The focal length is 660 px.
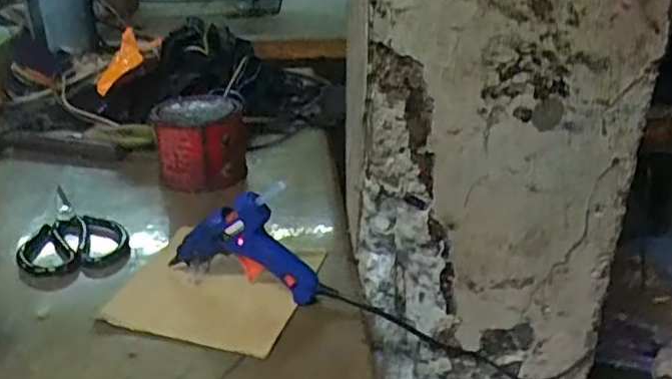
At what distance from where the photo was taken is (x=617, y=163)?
502 mm

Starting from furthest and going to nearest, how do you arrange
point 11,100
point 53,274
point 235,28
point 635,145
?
point 235,28
point 11,100
point 53,274
point 635,145

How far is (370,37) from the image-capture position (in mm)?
472

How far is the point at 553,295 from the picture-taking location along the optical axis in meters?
0.56

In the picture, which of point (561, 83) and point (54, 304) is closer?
point (561, 83)

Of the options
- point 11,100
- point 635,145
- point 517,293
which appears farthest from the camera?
point 11,100

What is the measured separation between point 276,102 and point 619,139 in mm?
639

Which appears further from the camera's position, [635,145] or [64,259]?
[64,259]

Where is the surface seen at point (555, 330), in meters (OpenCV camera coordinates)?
(0.192, 0.123, 0.580)

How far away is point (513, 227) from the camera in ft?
1.72

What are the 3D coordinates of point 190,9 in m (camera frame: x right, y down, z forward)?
(-0.395, -0.489, 1.800)

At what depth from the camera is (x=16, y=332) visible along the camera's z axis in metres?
0.55

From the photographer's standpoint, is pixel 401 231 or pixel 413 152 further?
pixel 401 231

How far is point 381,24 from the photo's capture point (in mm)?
457

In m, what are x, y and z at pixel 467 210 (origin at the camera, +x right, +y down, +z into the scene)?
(0.103, 0.016, 0.518)

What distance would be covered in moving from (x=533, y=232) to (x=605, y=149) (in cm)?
8.4

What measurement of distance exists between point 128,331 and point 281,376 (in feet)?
0.48

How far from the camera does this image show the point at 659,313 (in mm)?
755

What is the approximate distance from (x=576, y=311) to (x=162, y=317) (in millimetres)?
356

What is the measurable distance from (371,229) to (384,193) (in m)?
0.07

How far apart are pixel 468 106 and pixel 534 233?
12.5cm

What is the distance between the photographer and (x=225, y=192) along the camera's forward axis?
0.83m

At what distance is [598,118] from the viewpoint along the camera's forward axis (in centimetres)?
48.3
